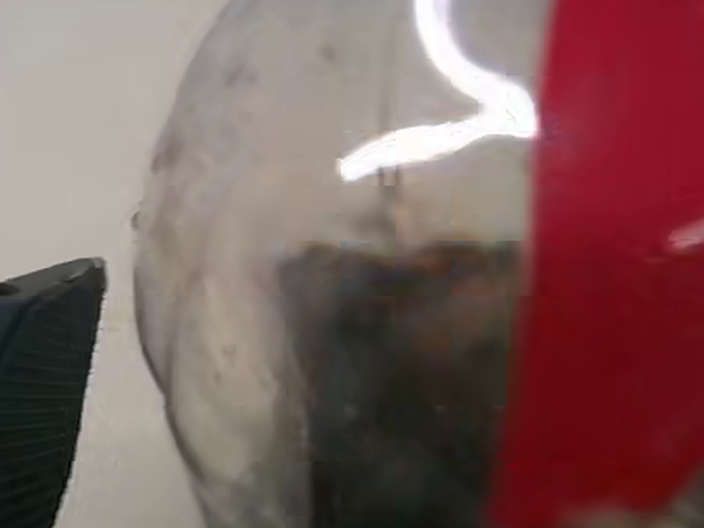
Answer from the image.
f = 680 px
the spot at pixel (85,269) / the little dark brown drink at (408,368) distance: 4.6 cm
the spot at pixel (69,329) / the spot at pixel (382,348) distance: 4.2 cm
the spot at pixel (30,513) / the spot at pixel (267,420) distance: 2.7 cm
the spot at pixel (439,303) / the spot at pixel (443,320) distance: 1.3 cm
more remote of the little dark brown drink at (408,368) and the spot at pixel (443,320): the spot at pixel (443,320)
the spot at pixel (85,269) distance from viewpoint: 9.0 cm
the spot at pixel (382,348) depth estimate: 9.8 cm
